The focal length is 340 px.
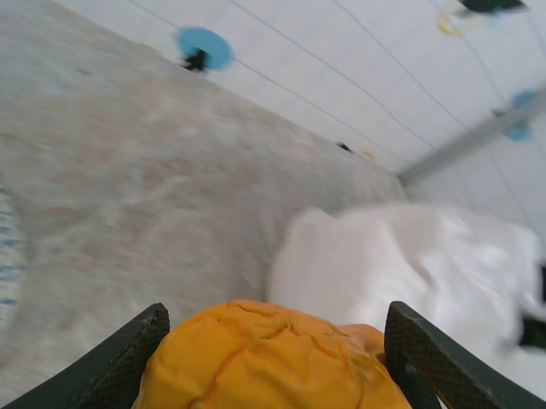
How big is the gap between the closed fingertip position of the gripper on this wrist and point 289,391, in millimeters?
25

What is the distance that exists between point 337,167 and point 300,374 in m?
0.614

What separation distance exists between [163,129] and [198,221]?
0.124m

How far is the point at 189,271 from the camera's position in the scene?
1.099ft

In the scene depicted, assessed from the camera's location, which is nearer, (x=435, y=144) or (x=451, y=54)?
(x=451, y=54)

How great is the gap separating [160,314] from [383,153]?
2.615ft

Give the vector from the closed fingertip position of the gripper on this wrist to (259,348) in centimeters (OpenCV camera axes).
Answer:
(-0.4, 0.2, -1.5)

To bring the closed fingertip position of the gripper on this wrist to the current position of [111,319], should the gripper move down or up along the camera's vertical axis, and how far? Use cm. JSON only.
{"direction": "down", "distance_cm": 5.9}

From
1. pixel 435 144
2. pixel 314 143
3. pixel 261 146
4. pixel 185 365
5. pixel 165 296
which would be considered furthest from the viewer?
pixel 435 144

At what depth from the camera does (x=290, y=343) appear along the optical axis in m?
0.083

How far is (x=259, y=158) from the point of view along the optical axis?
504 mm

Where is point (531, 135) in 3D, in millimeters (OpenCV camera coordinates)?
(564, -152, 717)

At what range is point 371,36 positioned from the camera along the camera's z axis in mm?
522

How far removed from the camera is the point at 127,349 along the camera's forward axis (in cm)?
7.0

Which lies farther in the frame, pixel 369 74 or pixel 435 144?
pixel 435 144

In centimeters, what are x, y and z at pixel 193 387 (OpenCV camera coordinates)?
(-1.7, 3.9, 7.2)

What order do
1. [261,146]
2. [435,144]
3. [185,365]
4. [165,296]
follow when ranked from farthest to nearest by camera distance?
[435,144] → [261,146] → [165,296] → [185,365]

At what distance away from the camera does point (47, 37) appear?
0.355 meters

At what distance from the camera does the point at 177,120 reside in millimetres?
426

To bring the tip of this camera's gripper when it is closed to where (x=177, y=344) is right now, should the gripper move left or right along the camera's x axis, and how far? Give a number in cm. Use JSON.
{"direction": "left", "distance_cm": 2.4}

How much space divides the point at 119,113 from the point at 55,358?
0.253 m

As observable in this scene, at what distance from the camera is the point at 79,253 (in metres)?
0.275

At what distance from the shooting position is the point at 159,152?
0.382 meters

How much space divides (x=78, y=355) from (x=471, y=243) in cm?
29.5

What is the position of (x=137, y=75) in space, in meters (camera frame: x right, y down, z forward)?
(-0.169, -0.165, 0.418)

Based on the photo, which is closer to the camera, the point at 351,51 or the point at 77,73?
the point at 77,73

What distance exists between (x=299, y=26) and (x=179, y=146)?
25.8cm
